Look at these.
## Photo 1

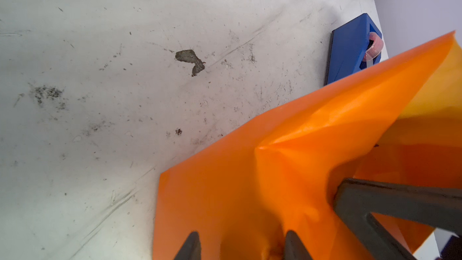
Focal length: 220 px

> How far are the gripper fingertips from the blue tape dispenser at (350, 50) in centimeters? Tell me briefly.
About 36.4cm.
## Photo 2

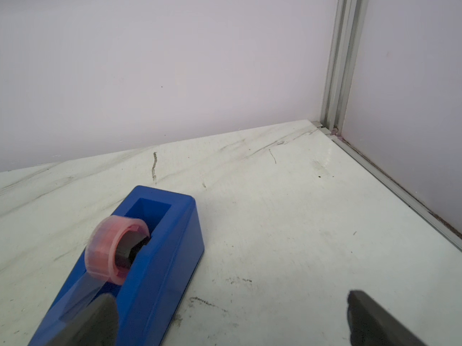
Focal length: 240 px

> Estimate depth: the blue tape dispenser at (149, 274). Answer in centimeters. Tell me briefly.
Around 15.1cm.
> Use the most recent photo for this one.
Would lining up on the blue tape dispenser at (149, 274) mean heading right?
no
